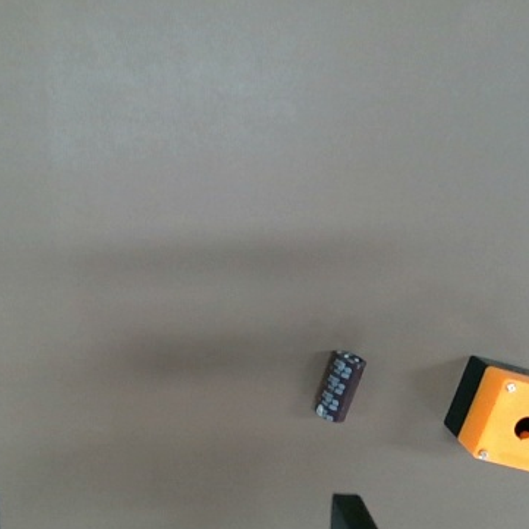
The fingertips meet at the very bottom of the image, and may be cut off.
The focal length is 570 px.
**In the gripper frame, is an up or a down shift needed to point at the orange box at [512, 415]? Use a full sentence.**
In the tool frame, the vertical direction toward the orange box at [512, 415] is down.

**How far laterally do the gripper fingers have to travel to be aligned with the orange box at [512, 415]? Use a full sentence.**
Laterally, the orange box lies away from the gripper tips by 27.9 cm to the right.

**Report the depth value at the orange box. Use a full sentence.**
The estimated depth of the orange box from the camera is 48.9 cm.

